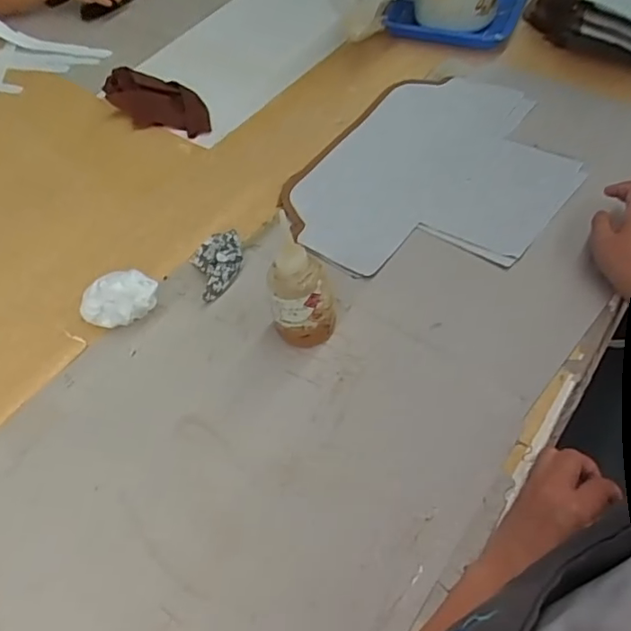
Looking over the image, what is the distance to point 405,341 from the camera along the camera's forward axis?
57.8 cm

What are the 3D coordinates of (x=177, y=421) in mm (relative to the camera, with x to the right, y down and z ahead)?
(-138, 106, 558)

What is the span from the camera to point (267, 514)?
499mm

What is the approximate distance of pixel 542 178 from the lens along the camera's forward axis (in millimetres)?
691

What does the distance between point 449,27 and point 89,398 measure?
2.388 feet

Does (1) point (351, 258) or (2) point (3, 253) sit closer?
(1) point (351, 258)

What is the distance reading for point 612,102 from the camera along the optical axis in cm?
72.8

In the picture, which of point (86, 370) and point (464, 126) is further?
point (464, 126)

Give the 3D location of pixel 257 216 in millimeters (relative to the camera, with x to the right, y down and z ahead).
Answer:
(-74, -127, 715)

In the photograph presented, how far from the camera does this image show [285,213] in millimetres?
714

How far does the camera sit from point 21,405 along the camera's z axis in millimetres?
586

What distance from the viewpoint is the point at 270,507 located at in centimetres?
50.2

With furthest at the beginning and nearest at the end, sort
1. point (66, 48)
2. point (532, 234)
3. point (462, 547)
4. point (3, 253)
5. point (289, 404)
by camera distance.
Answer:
point (66, 48) → point (3, 253) → point (532, 234) → point (289, 404) → point (462, 547)

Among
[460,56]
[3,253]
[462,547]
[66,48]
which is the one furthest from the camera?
[66,48]

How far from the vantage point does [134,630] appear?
0.451 m

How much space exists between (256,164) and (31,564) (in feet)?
1.744

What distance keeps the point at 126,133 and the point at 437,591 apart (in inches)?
29.11

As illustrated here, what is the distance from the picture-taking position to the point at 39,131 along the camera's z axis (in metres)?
0.846

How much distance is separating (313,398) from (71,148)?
22.08 inches

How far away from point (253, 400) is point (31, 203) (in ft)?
1.449

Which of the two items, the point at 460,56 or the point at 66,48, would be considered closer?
the point at 460,56

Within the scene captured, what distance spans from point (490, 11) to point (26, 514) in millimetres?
900

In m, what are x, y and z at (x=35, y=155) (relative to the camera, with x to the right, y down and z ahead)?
(-0.410, -0.234, 0.818)
